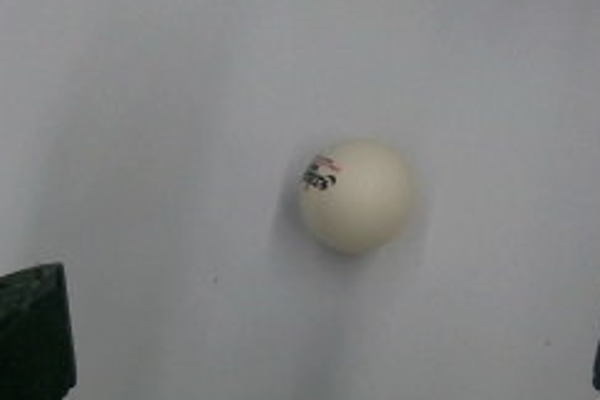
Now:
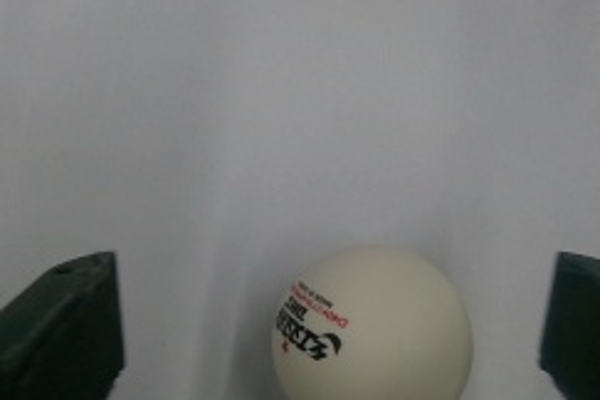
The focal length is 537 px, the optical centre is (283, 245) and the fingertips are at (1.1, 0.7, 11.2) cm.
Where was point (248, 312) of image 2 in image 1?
[286, 185]
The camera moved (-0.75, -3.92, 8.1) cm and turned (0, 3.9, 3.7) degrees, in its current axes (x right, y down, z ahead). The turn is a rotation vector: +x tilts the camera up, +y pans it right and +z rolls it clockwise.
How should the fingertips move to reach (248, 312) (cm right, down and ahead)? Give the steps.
Same point in image 1: (286, 185)
Lens distortion: small
Corrected for the turn = (286, 185) rotated by (0, -3.9, -3.7) degrees = (246, 186)
Parallax in y = 186 - 312 = -126 px
Pixels from centre = 186 - 245 = -59 px
Depth = (focal length · move down - pixels from centre · move ahead) / parallax = (537 · (-3.92) - (-59) · 8.1) / (-126) = (-2105.04 - (-477.9)) / (-126) = -1627.14 / (-126) = 12.9 cm
Right of the camera = (x - centre x) · depth / focal length = (248 - 283) · 12.9 / 537 = -0.8 cm
Down from the camera = (y - centre y) · depth / focal length = (312 - 245) · 12.9 / 537 = 1.6 cm
From the fingertips = (right, down, depth) - fingertips = (-0.8, 1.6, 12.9) - (1.1, 0.7, 11.2) = (-1.9, 0.9, 1.7) cm
Is that point where the fingertips would close? maybe
